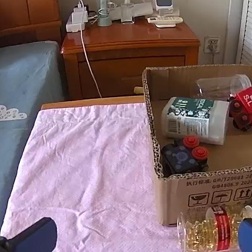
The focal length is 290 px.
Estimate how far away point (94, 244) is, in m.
0.288
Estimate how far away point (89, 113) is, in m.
0.474
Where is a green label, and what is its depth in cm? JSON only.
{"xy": [196, 121], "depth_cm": 35.6}
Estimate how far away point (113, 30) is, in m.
0.998
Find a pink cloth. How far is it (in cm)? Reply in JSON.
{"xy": [93, 171], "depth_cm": 37.2}
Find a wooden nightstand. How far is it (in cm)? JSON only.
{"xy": [132, 55], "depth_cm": 94.0}
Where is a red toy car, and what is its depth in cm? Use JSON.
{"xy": [246, 110], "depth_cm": 39.4}
